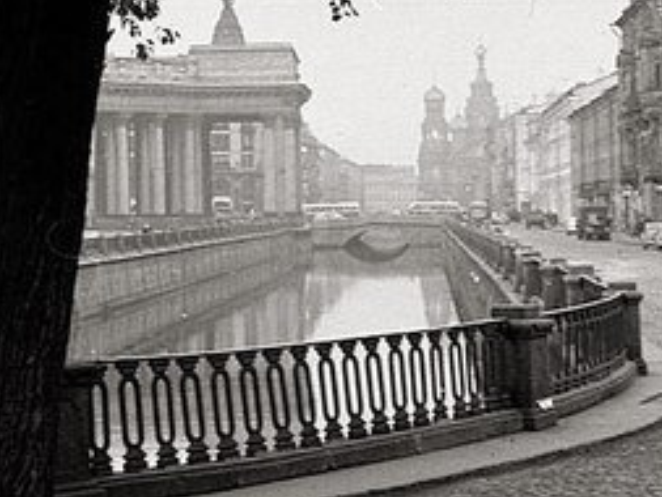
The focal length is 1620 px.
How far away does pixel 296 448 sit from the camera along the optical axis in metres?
13.3

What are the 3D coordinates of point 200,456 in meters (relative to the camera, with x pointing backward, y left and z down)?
(-12.66, 1.01, 1.62)

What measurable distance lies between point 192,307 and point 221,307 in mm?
2224

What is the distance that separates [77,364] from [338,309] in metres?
60.5

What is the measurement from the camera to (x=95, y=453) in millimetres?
11946

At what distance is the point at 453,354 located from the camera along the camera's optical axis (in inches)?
598

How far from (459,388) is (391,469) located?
236cm

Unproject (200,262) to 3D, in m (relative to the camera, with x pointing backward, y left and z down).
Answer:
(-78.53, 6.27, 0.70)

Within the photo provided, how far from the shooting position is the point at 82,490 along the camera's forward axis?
11.6m

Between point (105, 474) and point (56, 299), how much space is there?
3.41 m

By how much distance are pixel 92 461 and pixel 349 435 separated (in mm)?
2797

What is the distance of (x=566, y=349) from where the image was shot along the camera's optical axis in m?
17.4

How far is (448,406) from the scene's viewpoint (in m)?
16.0

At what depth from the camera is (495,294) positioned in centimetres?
3557

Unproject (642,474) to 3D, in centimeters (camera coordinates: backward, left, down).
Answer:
(-1301, -253, 184)

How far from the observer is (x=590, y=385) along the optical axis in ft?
58.2

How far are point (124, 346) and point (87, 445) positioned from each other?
44.0 m

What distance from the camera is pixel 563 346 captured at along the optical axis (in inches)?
681
